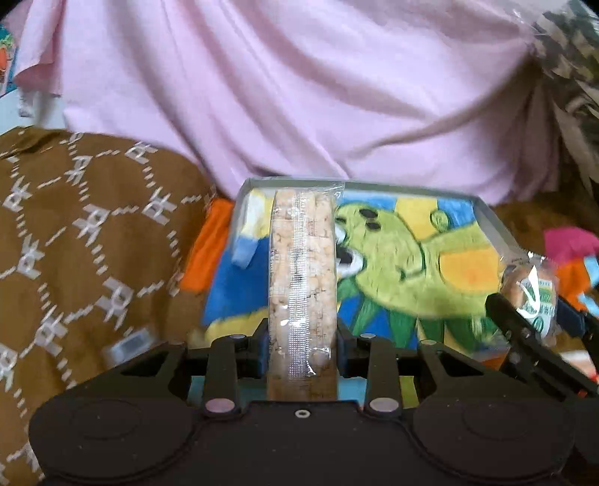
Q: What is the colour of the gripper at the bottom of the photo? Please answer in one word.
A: Black
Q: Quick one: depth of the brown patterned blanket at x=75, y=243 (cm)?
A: 17.2 cm.
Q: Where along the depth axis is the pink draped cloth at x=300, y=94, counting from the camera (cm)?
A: 30.3 cm.
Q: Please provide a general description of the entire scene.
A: A clear-wrapped, pale bar-shaped item stands upright between the black gripper parts in the foreground. Behind it is a panel with a colourful cartoon picture, with a pink cloth draped above and a brown patterned fabric on the left. A smaller item in clear packaging is visible on the right.
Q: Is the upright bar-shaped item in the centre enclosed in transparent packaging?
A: Yes, it is.
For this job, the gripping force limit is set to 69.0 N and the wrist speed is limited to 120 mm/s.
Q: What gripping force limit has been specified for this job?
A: The specified gripping force limit is 69.0 N.
